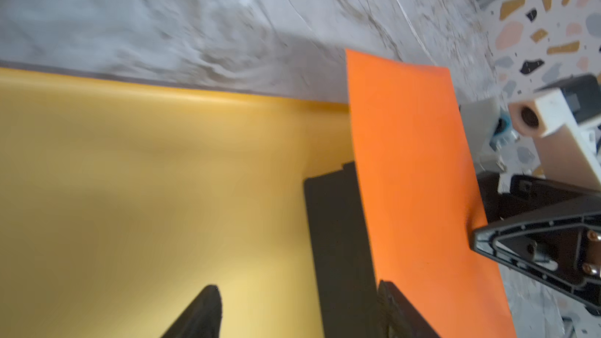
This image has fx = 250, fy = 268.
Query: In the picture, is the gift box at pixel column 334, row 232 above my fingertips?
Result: Yes.
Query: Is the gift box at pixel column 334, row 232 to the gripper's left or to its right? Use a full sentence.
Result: To center on the gift box at pixel column 334, row 232, the arm must translate right.
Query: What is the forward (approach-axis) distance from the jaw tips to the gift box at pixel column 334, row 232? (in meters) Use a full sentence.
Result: For the fingertips to be even with the gift box at pixel column 334, row 232, the arm must advance 0.065 metres.
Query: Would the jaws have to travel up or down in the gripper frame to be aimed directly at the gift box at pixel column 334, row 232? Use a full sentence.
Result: To aim directly at the gift box at pixel column 334, row 232, the end effector must shift, in its own frame, down.
